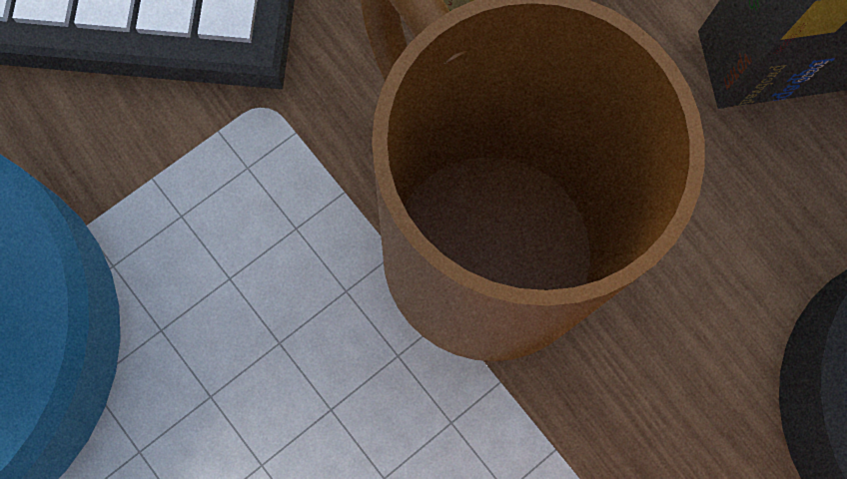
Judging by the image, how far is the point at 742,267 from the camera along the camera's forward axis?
0.275 metres

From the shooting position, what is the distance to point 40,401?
0.741 ft

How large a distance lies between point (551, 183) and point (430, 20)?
3.69 inches

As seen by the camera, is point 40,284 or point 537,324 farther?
point 40,284

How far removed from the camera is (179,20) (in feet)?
0.893

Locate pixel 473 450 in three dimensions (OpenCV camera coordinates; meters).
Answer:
(0.015, 0.062, 0.260)

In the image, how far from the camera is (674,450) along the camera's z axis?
0.857 feet

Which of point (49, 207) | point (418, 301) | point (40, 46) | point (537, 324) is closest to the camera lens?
point (537, 324)

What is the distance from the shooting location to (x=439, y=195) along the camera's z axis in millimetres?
274

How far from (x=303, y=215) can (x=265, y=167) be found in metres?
0.020

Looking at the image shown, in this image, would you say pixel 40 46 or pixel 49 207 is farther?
pixel 40 46

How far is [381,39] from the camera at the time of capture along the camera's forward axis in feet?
0.793

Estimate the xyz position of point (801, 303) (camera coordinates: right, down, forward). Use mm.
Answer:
(117, 20, 273)

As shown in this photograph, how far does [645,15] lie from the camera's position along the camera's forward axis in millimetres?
295

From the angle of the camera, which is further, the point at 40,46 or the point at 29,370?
the point at 40,46

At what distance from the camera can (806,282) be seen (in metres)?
0.274

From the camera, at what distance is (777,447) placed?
0.262 m

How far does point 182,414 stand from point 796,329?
18.4 cm

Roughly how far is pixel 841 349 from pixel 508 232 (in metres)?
0.098

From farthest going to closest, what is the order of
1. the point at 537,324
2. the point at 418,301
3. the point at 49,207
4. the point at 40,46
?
the point at 40,46
the point at 49,207
the point at 418,301
the point at 537,324

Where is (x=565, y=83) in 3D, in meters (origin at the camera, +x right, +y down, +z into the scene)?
(0.035, -0.038, 0.216)

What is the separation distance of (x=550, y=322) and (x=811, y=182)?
0.448 feet

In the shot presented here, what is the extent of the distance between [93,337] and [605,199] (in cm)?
14.5
